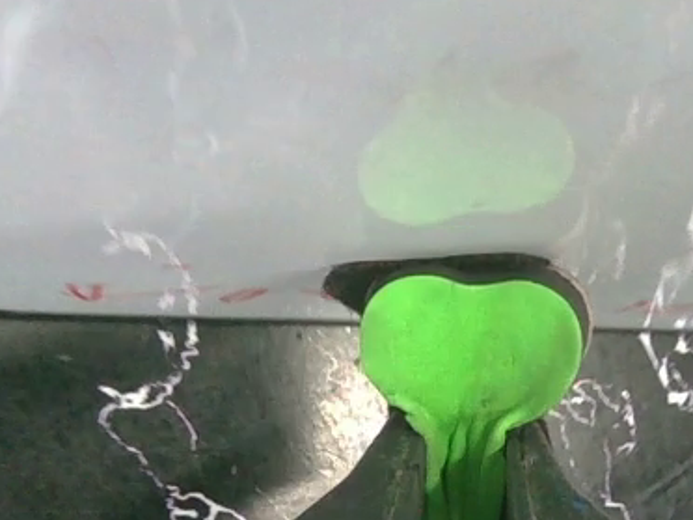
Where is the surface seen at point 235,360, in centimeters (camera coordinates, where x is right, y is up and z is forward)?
(-2.7, -2.5, 20.7)

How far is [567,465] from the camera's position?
236mm

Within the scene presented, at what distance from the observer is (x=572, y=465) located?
0.24m

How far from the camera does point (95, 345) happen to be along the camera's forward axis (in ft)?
0.65

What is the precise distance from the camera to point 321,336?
0.21 metres

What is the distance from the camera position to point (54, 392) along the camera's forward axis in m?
0.19

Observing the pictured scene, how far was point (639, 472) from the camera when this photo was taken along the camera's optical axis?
9.63 inches

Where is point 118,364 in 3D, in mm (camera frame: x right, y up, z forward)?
(-53, -25, 199)

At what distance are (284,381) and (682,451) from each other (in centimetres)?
13.7

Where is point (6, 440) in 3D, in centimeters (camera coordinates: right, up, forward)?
(-7.5, -4.1, 19.1)

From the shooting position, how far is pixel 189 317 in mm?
204

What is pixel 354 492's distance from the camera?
101mm

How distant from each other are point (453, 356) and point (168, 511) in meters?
0.11

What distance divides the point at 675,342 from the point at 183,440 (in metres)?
0.16

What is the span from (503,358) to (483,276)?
0.043 ft

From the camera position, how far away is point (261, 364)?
0.21 meters

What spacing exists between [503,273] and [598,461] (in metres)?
0.14
